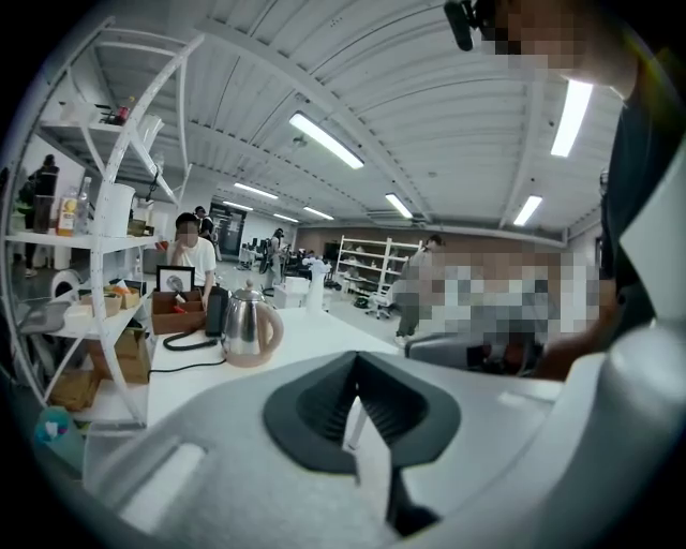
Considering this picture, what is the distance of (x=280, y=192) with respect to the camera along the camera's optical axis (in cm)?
463.4

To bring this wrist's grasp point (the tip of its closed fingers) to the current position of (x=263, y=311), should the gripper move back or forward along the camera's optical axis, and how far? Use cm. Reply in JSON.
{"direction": "forward", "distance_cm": 28.0}

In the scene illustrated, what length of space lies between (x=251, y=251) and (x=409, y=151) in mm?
5157

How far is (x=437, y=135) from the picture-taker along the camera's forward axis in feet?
5.10

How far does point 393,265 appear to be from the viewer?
4.75 meters

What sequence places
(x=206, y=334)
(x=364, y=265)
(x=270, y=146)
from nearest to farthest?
(x=206, y=334)
(x=270, y=146)
(x=364, y=265)

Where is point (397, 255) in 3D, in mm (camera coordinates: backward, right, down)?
(-4776, 1433, -477)

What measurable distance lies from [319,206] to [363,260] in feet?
7.66

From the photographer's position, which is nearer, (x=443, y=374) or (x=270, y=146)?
(x=443, y=374)

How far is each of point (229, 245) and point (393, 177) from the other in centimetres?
535.4

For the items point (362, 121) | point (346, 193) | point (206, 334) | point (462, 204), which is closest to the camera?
point (206, 334)

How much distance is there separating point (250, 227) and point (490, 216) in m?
7.03

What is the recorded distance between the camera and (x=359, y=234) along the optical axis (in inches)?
200.33

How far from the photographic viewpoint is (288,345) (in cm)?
53.8

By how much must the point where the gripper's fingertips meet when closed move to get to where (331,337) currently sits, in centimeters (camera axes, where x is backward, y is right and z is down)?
(-56.7, -8.7, 23.5)

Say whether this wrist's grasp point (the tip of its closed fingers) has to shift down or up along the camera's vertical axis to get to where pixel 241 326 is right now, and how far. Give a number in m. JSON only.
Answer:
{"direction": "down", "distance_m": 0.093}

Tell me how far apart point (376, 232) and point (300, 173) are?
2.80 meters

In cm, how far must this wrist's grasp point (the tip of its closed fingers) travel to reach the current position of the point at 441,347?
8.9

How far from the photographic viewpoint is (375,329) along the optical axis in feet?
9.02

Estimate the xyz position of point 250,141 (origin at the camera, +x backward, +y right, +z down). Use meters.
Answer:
(-2.130, -1.759, -2.312)

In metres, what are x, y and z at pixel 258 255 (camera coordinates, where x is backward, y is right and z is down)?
(-4.830, -2.946, -0.511)

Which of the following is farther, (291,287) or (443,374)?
(291,287)

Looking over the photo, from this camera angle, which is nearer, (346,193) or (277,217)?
(346,193)

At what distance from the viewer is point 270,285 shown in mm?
3434

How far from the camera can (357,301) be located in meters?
4.04

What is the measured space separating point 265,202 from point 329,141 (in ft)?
13.75

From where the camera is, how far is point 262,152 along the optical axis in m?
2.45
